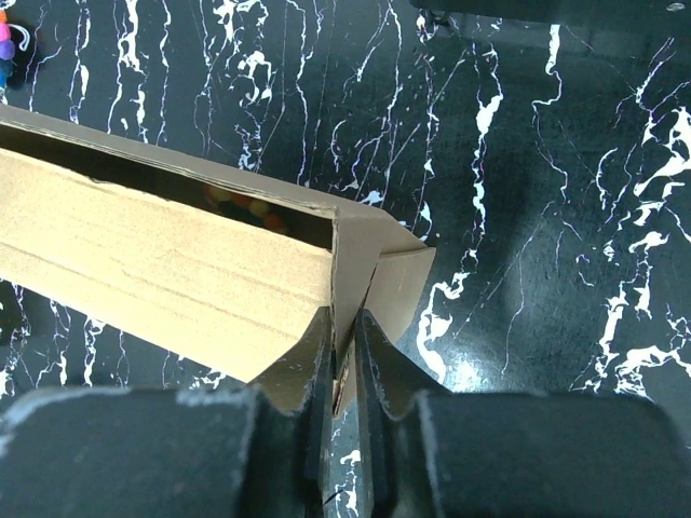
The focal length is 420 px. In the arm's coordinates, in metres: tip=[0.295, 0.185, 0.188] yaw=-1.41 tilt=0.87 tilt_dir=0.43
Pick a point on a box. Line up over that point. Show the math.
Box: pixel (109, 232)
Spot straight below the gripper: (344, 318)
Gap right in the picture ≈ -0.101 m
Gap up in the picture ≈ 0.033 m
Picture right, in the arm's axes = (cos(yaw), sin(yaw)) = (cos(-1.41), sin(-1.41)) = (0.160, -0.987)
Picture up, in the arm's axes = (-sin(yaw), cos(yaw)) = (0.987, 0.160)
Move = gap right × picture right + gap up × picture up = -0.101 × (0.160, -0.987) + 0.033 × (0.987, 0.160) = (0.016, 0.105) m
New position = tip + move = (0.295, 0.185) + (0.016, 0.105) = (0.311, 0.290) m
Distance to move = √(0.016² + 0.105²) = 0.106 m
Lined up already (within 0.02 m)? 0.106 ≥ 0.02, so no
